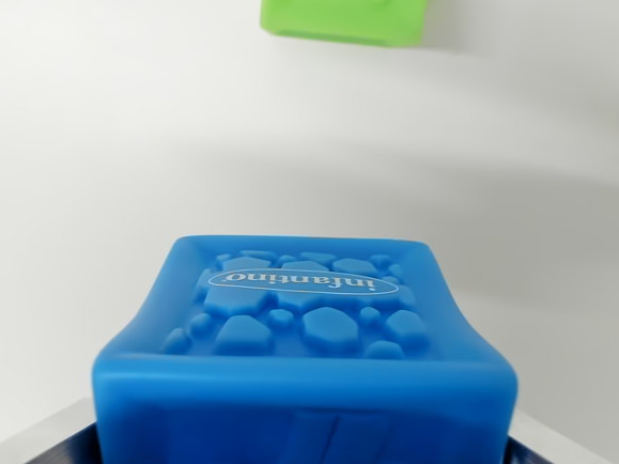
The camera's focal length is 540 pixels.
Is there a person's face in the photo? No, there isn't.
What's the distance from my viewpoint to the point at <84, 149>? 24.2 centimetres
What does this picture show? A blue block with a raised stone-like pattern and a brand logo sits close to the camera on a plain white surface, with part of a bright green object at the top edge.
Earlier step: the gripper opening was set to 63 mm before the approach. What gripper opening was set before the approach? 63 mm
I'm wondering how far the point at <84, 149> is from the spot at <547, 84>. 20.5 centimetres
